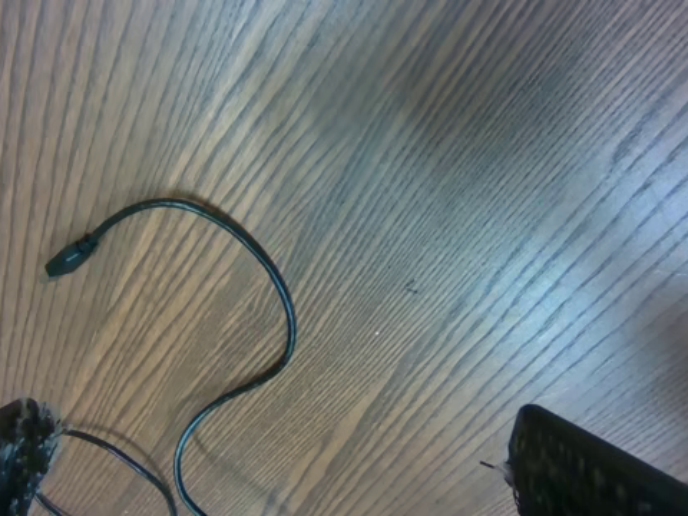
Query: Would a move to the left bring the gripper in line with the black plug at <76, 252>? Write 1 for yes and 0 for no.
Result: 1
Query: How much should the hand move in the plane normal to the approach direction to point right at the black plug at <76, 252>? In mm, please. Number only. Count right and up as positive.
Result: (-127, -42)
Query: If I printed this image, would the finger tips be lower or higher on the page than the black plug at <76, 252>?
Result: lower
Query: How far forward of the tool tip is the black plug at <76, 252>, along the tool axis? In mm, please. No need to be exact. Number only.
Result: 180
